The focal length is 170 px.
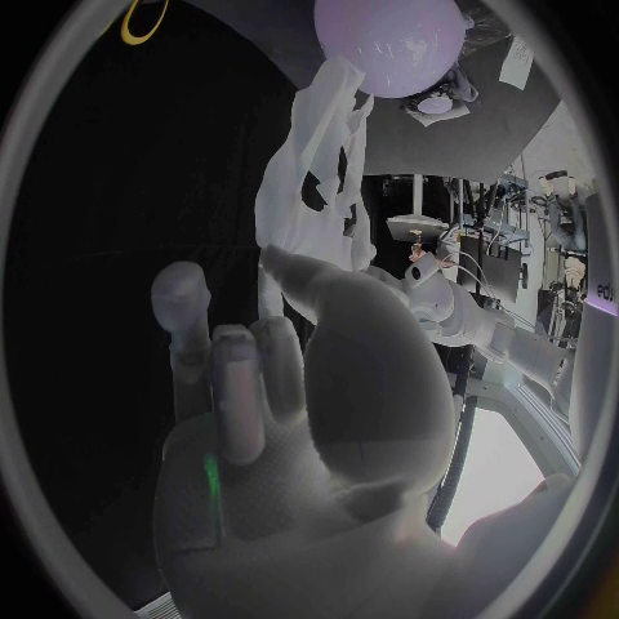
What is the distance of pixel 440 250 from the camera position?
4.669 ft

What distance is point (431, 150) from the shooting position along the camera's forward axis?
37.2 centimetres

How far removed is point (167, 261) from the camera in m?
0.382
